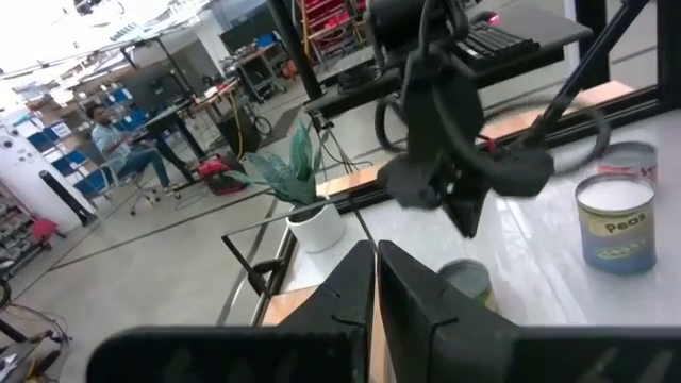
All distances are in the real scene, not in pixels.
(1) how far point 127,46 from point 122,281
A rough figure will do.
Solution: Just about 3.6 metres.
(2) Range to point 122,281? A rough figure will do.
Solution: 3.2 metres from the camera.
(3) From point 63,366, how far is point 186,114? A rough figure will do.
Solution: About 2.8 metres.
